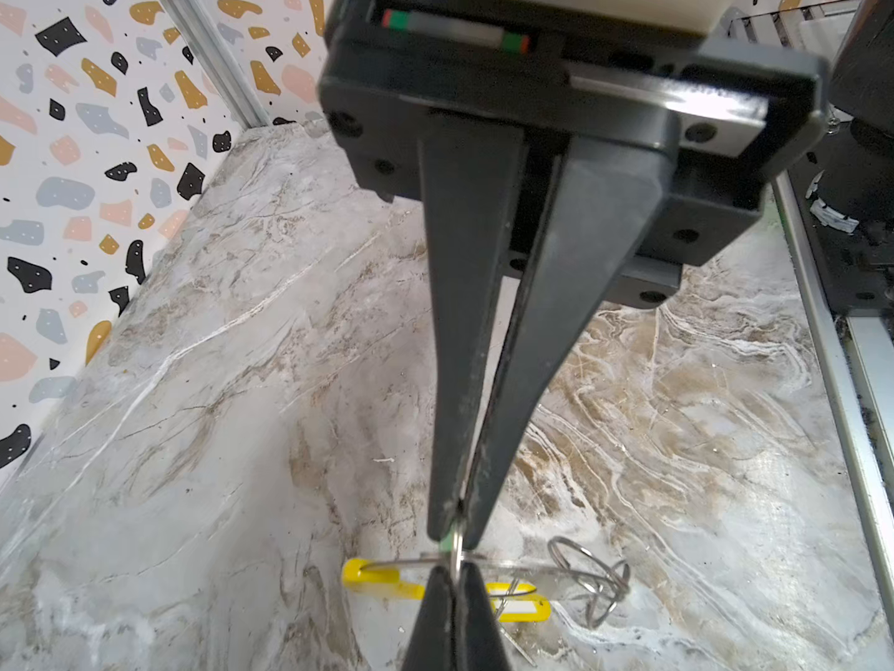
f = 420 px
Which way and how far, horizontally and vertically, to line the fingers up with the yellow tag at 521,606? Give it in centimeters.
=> Right by 4.8 centimetres, down by 16.3 centimetres.
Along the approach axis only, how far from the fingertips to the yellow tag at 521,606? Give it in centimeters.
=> 10.7 centimetres.
